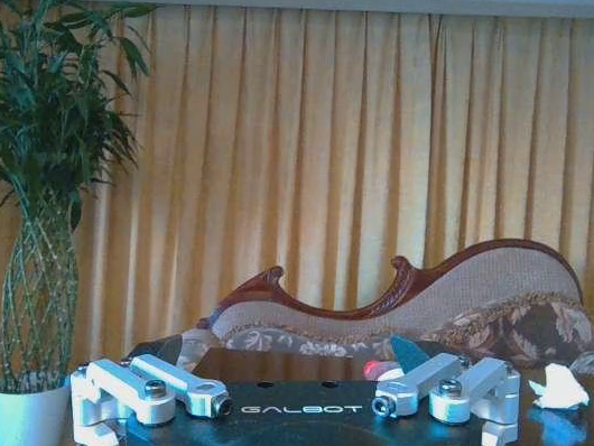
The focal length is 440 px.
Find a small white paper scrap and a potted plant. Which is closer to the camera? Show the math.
Small white paper scrap: at (560, 392), depth ≈ 61.0 cm
Potted plant: at (37, 118), depth ≈ 175.6 cm
Depths: 61.0 < 175.6
Closer to the camera: small white paper scrap
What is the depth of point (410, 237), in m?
2.47
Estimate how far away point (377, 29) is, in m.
2.52
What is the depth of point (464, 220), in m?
2.54
